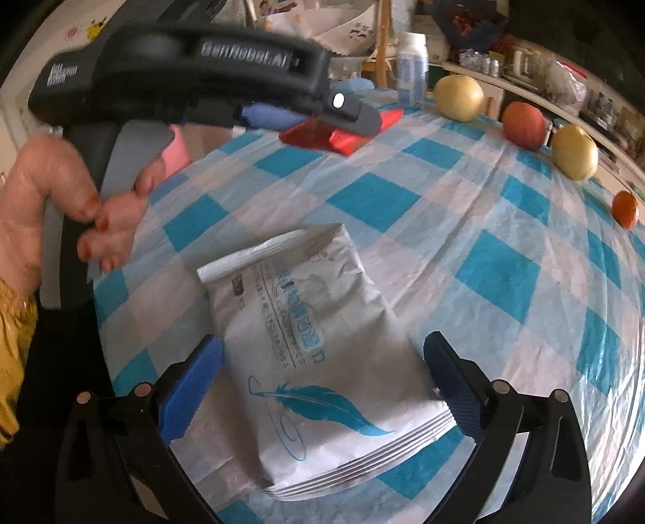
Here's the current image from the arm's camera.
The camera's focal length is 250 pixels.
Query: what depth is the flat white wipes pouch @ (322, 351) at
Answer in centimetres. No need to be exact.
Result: It's 10 cm away.
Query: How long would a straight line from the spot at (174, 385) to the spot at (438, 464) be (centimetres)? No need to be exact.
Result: They're about 12 cm apart.
